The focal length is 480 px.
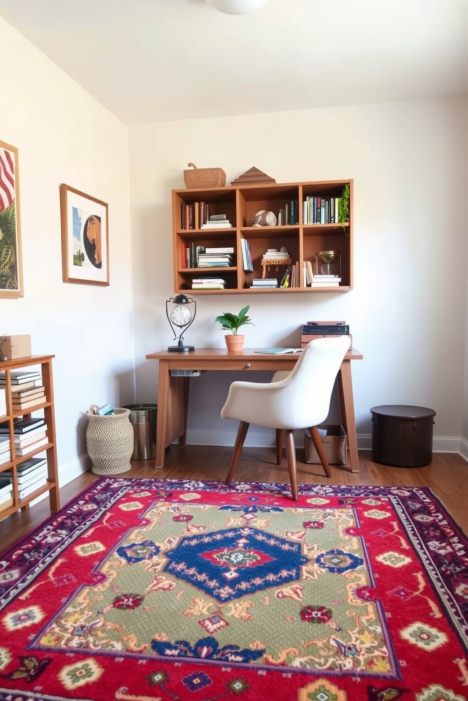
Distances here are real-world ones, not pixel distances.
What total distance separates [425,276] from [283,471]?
1724 mm

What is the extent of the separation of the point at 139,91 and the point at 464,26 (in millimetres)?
1943

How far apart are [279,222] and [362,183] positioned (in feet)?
2.18

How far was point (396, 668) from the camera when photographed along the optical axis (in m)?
1.33

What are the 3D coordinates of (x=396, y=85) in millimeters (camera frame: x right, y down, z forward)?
(1063, -1737, 3170)

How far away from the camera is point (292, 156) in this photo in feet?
11.7

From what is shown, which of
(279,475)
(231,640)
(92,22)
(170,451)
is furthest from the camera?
(170,451)

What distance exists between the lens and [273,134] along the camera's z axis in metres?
3.58

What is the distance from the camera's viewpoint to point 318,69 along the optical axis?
2.92 m

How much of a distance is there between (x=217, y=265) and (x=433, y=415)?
1.79 meters

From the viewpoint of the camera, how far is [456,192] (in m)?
3.39

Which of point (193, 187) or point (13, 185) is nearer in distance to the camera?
point (13, 185)

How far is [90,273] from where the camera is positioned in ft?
10.5

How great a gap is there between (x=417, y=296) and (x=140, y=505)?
238 centimetres

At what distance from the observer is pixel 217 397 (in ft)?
12.4

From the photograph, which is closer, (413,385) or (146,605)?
(146,605)

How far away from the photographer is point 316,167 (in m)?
3.54

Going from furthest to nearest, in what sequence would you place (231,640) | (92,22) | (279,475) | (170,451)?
(170,451)
(279,475)
(92,22)
(231,640)

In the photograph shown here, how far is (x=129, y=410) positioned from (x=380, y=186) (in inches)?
95.6

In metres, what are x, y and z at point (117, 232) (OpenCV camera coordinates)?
(-0.88, -0.89, 3.63)

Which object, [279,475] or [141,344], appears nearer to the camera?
[279,475]

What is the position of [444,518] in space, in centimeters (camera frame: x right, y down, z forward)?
(100, 80, 229)

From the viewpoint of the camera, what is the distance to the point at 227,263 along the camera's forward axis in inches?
135
